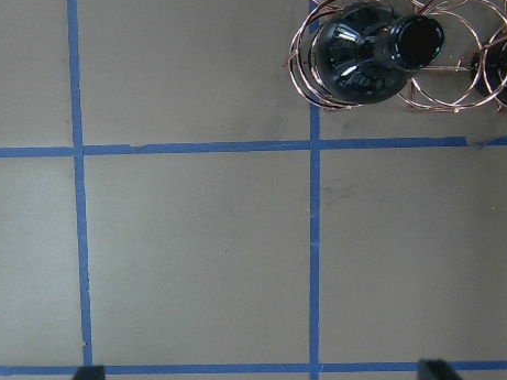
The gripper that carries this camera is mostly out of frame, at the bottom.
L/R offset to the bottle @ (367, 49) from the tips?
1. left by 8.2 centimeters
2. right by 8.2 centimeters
2.

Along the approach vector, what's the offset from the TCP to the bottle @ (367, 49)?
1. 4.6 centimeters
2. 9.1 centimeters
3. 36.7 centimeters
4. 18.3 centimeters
4.

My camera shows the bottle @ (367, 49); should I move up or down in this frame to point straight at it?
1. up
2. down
1.

